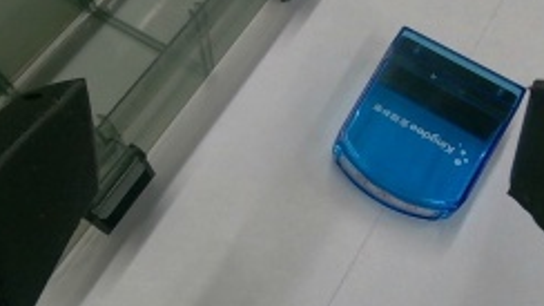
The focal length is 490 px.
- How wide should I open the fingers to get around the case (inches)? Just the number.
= 1.9
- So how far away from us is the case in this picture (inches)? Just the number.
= 6.6
